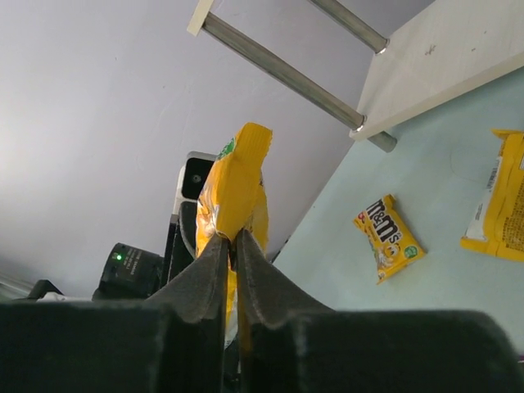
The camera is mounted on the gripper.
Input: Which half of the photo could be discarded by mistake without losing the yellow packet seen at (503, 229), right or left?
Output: left
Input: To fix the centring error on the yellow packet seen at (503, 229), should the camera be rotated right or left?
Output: right
